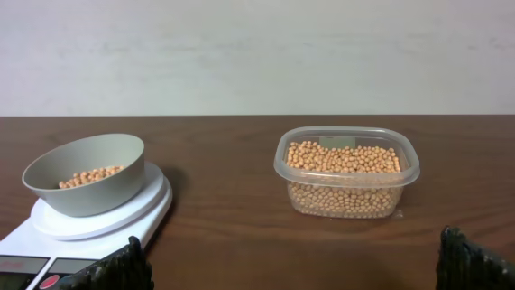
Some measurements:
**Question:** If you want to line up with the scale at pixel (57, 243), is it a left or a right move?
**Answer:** Left.

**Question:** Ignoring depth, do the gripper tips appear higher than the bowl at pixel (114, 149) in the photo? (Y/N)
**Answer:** N.

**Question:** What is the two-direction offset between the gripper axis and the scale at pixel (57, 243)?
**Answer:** Left 23.8 cm, then down 13.1 cm.

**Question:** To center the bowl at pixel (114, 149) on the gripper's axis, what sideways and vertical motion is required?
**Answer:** Left 22.0 cm, then down 7.0 cm.

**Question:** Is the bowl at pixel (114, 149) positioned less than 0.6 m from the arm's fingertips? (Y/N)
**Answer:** Y.

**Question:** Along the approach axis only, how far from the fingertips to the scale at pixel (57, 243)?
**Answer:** 16.4 cm.

